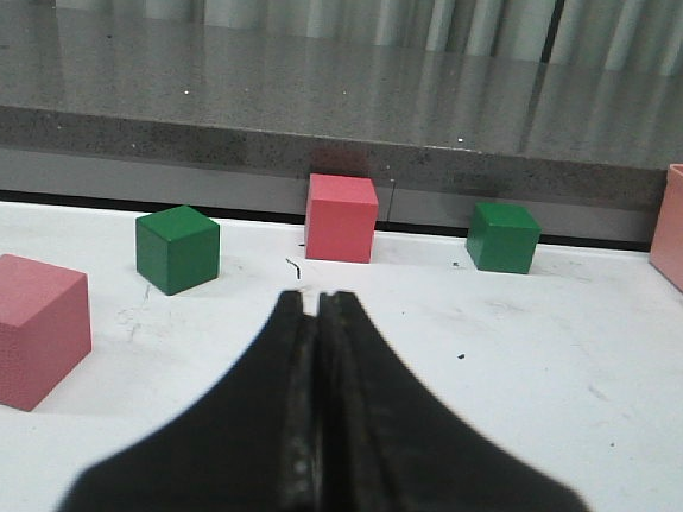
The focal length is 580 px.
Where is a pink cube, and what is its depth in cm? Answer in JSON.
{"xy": [16, 316], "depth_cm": 31.9}
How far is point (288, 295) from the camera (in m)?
0.118
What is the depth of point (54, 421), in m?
0.329
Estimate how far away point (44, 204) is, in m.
0.568
